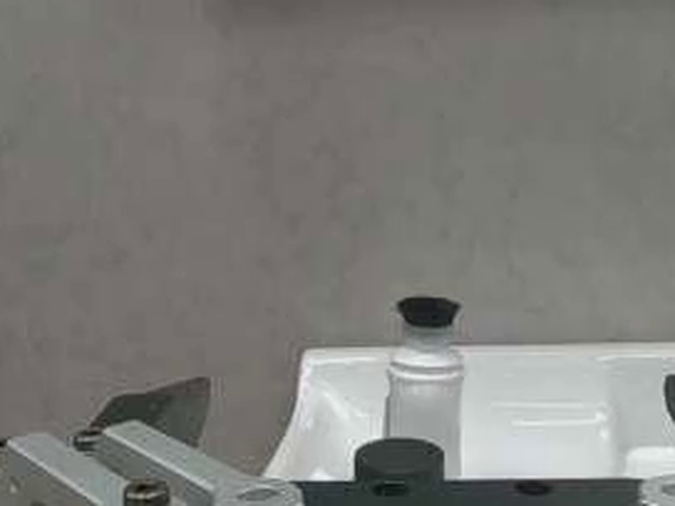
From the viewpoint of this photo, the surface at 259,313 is 71.3cm away.
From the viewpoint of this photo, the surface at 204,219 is 70.6cm away.
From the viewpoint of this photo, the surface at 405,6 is 65.8cm away.
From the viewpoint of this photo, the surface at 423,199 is 68.1cm away.
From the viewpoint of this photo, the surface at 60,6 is 69.3cm away.
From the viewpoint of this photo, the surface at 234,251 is 70.7cm away.
